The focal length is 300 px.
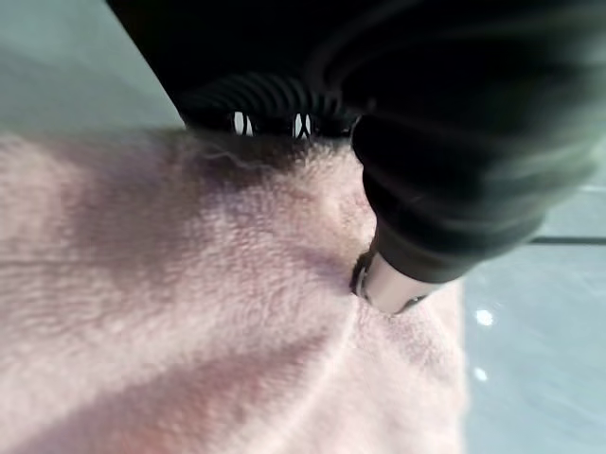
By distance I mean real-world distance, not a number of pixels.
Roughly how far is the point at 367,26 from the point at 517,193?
0.039 meters

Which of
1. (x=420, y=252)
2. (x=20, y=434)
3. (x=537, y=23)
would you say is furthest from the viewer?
(x=20, y=434)

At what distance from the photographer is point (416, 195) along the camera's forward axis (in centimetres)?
6.8

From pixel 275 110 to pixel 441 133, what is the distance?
2.24 inches

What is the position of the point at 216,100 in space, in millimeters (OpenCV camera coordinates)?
(-29, -45, 94)

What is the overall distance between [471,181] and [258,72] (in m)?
0.054

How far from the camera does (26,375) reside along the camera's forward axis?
0.115 metres

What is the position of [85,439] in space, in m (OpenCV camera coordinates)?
(-0.089, 0.078, 0.118)

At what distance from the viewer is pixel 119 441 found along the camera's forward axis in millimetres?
121

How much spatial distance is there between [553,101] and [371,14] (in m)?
0.030

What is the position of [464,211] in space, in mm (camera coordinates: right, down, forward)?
(32, -7, 62)

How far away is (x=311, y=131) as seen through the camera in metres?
0.103

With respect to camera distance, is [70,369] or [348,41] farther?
[70,369]

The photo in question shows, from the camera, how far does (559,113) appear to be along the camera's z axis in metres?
0.041

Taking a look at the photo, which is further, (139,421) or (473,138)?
(139,421)

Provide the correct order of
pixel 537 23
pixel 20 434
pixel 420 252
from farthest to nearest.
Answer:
pixel 20 434 → pixel 420 252 → pixel 537 23

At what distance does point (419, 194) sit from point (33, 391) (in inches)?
6.16

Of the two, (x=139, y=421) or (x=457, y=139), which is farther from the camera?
(x=139, y=421)

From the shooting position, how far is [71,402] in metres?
0.118

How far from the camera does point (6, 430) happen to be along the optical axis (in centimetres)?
10.6

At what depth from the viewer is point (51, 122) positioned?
18.9 centimetres

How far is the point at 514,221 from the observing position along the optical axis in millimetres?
67
